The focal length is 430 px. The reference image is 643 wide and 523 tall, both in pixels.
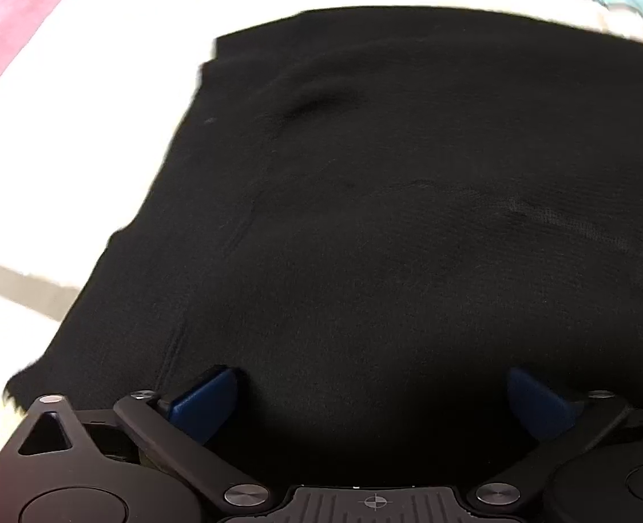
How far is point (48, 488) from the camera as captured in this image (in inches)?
2.15

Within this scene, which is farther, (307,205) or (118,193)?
(118,193)

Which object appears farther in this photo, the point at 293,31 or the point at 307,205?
the point at 293,31

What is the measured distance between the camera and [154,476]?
0.064 metres

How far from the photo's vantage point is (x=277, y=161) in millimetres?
204

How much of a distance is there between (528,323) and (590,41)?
0.643 ft

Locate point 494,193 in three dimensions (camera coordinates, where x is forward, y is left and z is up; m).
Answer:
(0.168, -0.073, 0.029)

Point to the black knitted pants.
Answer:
(441, 221)

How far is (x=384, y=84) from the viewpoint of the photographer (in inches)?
8.28

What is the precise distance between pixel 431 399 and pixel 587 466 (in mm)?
80

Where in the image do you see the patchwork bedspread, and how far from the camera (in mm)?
(40, 198), 233 mm

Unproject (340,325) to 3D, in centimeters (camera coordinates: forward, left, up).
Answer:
(15.5, -0.7, -2.4)

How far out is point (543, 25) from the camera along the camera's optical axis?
0.209 m

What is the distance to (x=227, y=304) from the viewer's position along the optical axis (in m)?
0.170

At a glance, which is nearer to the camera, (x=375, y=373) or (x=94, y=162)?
(x=375, y=373)

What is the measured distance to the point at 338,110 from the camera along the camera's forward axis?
0.210 meters

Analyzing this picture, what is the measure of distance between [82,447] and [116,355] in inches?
4.25

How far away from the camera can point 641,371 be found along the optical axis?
123mm

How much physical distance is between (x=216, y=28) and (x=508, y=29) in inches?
7.88
